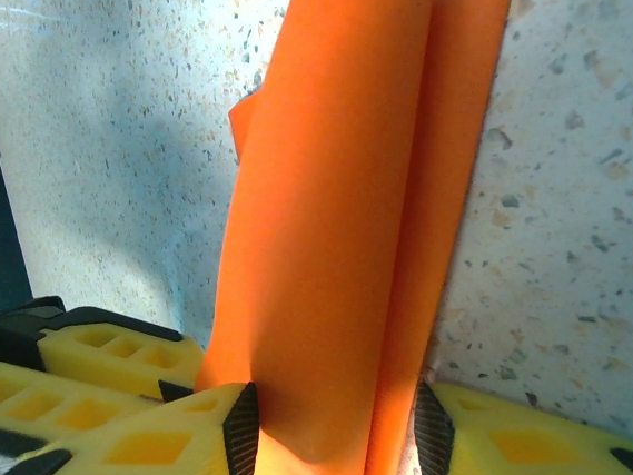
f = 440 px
The camera sees point (125,326) at a depth of 14 cm.
The depth of point (386,471) is 10 cm.
Seen from the camera, of point (359,467) and point (127,129) the further one is point (127,129).
The camera sees point (285,271) at a depth of 8 cm.
The z-distance from the camera to point (340,280) is 8 cm.
Measured from the camera, point (626,261) is 6 cm away.
Straight-line distance, point (626,261) to point (359,467): 7 cm.
The segment joining point (285,271) and point (127,129) has a length of 15 cm.
